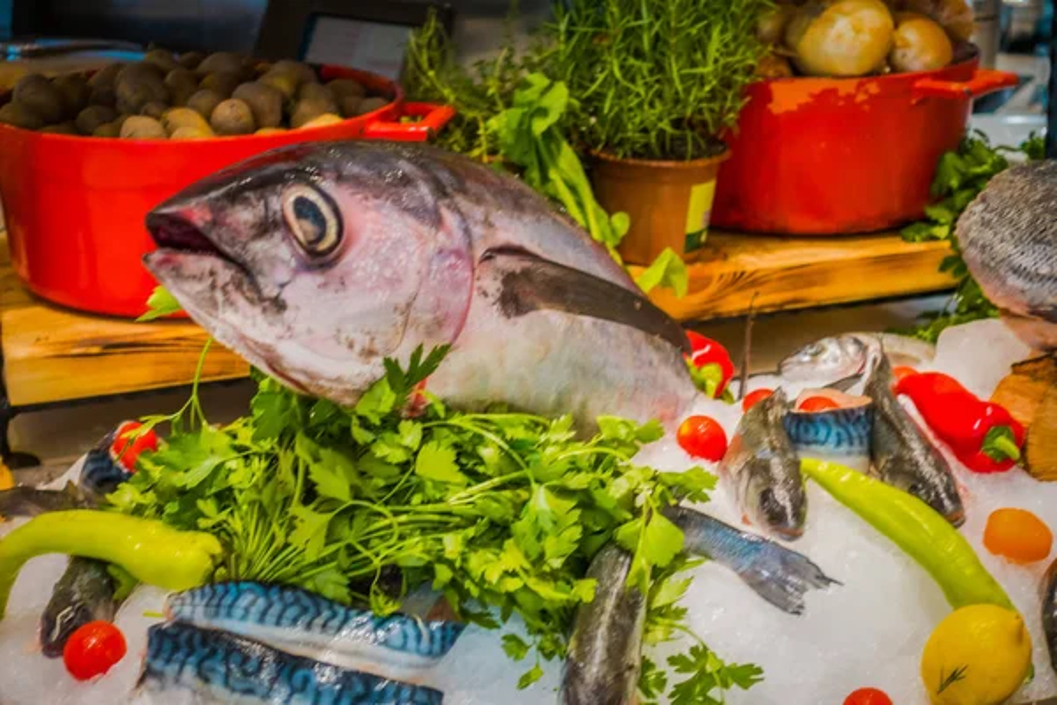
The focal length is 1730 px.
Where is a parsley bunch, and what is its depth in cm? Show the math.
Position in the image: (427, 503)
Edges: (141, 466), (680, 540)
Span in the image = √((680 − 141)² + (540 − 466)²) = 544 px
Physical span ≈ 29.8 cm
Distance from the camera = focal length × physical span ÷ span in the image = 1730 × 29.8 ÷ 544 = 94.8 cm
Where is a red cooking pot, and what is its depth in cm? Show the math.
Position in the image: (846, 147)
Edges: (716, 200), (1015, 80)
Span in the image = √((1015 − 716)² + (200 − 80)²) = 322 px
Physical span ≈ 29.6 cm
Distance from the camera = focal length × physical span ÷ span in the image = 1730 × 29.6 ÷ 322 = 159.0 cm
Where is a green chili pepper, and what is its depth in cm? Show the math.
Position in the image: (913, 533)
Edges: (802, 460), (1015, 608)
Span in the image = √((1015 − 802)² + (608 − 460)²) = 259 px
Physical span ≈ 15.3 cm
Distance from the camera = focal length × physical span ÷ span in the image = 1730 × 15.3 ÷ 259 = 102.2 cm
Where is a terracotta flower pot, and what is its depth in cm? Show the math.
Position in the image: (657, 201)
Edges: (594, 189), (710, 212)
Span in the image = √((710 − 594)² + (212 − 189)²) = 118 px
Physical span ≈ 10.3 cm
Distance from the camera = focal length × physical span ÷ span in the image = 1730 × 10.3 ÷ 118 = 151.0 cm
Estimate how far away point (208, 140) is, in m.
1.273
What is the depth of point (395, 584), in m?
0.948
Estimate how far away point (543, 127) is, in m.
1.368
